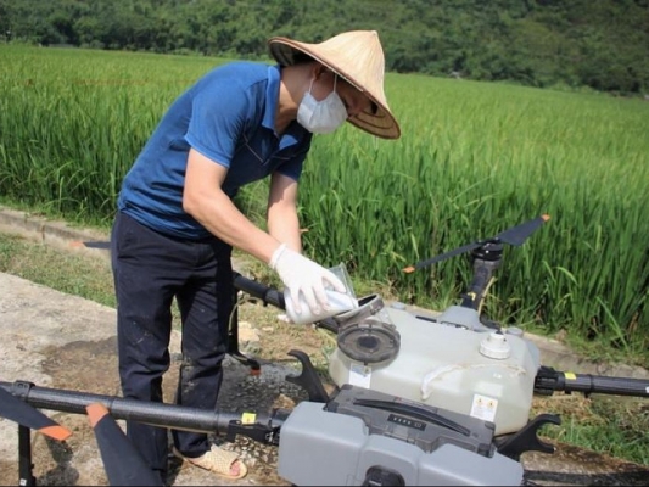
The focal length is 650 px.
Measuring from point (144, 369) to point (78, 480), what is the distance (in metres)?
0.47

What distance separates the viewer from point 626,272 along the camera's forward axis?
124 inches

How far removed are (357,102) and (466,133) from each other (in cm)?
444

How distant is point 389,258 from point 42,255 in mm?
2366

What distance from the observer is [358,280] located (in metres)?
3.77

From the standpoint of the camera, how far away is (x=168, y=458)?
85.7 inches

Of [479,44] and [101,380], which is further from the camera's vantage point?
[479,44]

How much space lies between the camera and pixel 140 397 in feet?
6.28

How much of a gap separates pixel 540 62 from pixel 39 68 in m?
31.0

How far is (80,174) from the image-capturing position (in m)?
4.72

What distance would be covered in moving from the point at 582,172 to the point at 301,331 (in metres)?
1.99

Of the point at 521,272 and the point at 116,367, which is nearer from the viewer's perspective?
the point at 116,367

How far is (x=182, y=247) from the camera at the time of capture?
1.88 m

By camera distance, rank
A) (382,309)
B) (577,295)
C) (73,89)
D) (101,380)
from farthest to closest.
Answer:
(73,89) → (577,295) → (101,380) → (382,309)

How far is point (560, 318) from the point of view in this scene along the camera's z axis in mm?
3361

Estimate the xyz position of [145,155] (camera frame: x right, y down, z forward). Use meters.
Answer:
(-0.52, -0.25, 1.88)

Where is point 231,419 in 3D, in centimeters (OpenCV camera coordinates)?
(-20, 37, 139)

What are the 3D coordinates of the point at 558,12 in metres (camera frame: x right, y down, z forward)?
(13.32, -13.16, 37.67)

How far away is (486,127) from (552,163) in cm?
275

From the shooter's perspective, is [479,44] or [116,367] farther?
[479,44]

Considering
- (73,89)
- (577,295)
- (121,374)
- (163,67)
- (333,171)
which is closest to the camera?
(121,374)

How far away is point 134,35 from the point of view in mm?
32444

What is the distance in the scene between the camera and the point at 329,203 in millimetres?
3822
